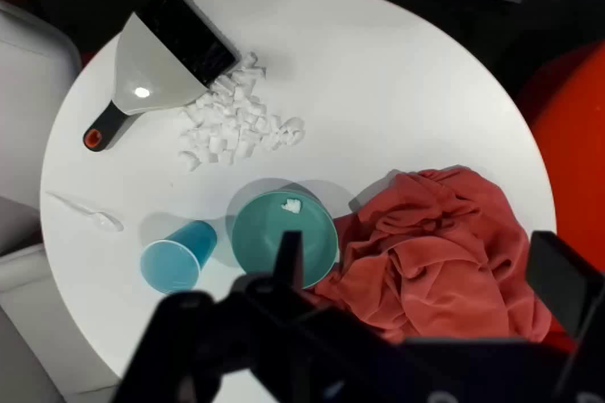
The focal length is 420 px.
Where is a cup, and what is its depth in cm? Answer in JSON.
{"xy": [174, 256], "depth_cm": 66.2}
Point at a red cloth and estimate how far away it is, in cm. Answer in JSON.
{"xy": [429, 281], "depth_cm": 62.9}
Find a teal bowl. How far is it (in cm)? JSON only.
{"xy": [262, 222], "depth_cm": 71.7}
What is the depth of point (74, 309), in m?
0.830
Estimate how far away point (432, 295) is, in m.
0.645
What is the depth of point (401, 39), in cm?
61.0
